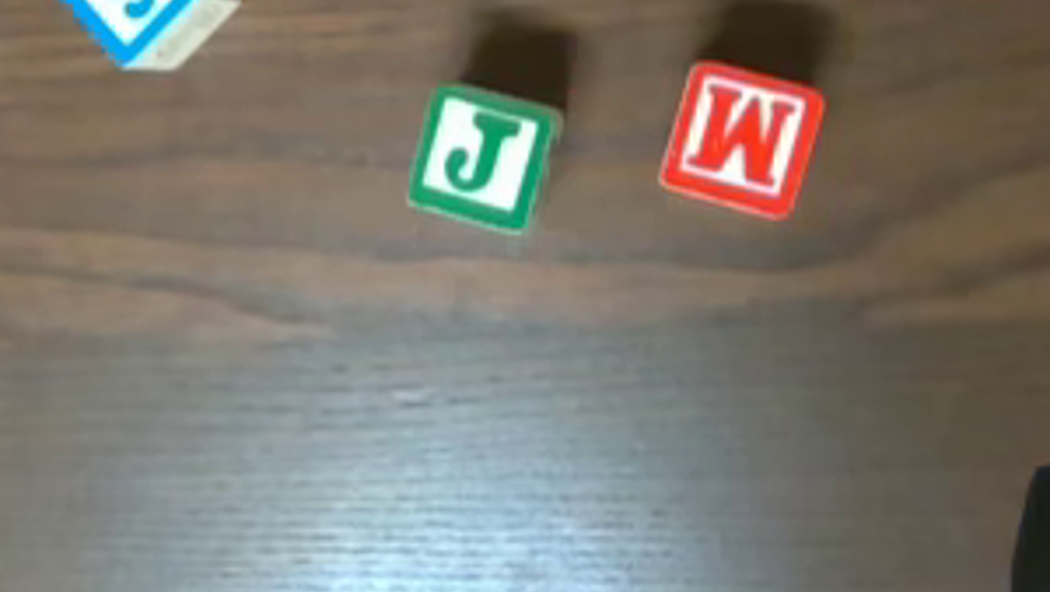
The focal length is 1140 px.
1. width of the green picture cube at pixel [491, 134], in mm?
Around 30 millimeters, I'd say.
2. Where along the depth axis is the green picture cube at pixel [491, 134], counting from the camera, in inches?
The camera is 11 inches from the green picture cube at pixel [491, 134].
